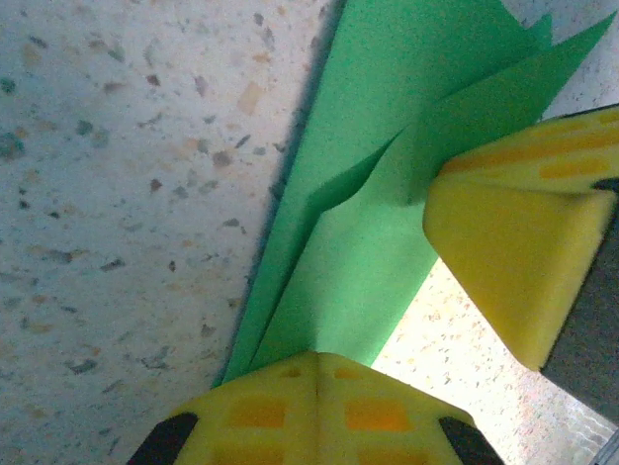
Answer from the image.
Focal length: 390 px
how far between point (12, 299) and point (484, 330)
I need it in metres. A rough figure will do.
My estimate is 0.15 m.

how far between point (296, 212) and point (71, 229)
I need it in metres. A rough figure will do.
My estimate is 0.04 m.

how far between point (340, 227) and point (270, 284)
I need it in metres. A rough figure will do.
My estimate is 0.02 m.

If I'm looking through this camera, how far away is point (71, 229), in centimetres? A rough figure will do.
6 cm from the camera.

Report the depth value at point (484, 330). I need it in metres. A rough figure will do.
Estimated at 0.15 m.

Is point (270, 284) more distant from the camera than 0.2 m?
no

